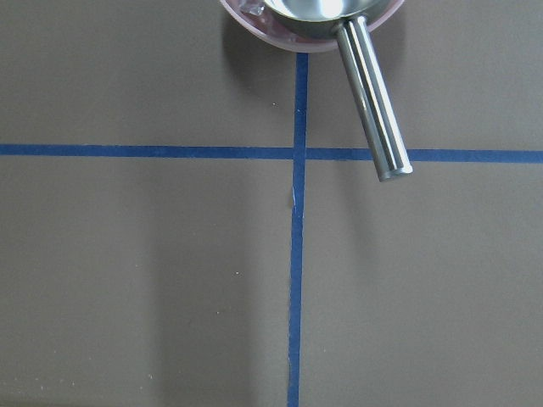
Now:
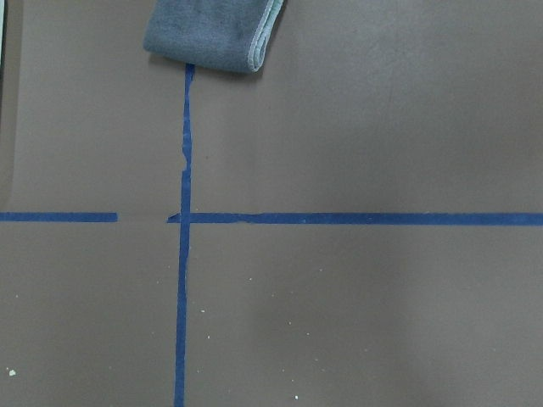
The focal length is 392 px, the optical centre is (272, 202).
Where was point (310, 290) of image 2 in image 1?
out of view
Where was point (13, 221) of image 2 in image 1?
out of view
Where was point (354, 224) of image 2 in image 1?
[23, 154]
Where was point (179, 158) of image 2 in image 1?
out of view
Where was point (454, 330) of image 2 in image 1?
[107, 249]
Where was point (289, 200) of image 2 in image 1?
out of view
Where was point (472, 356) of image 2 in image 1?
[120, 271]
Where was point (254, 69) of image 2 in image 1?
out of view
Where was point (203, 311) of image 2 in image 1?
out of view
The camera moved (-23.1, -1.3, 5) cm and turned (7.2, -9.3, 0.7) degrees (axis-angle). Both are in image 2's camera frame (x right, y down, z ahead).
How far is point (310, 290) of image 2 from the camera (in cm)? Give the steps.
Match in image 1: out of view, so can't triangulate
Estimated depth ≈ 33.6 cm
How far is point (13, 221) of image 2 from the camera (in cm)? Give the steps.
Match in image 1: out of view, so can't triangulate
Estimated depth ≈ 41.4 cm
